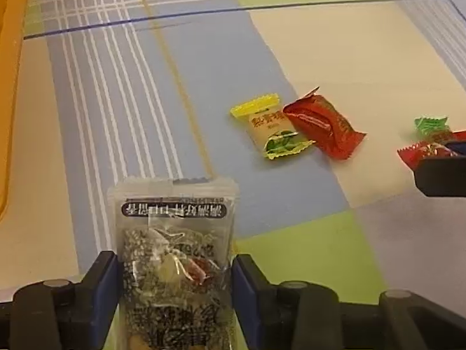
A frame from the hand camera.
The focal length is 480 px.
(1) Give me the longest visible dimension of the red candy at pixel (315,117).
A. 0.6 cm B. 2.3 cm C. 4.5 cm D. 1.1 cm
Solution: C. 4.5 cm
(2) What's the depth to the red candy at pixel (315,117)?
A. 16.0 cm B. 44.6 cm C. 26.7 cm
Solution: C. 26.7 cm
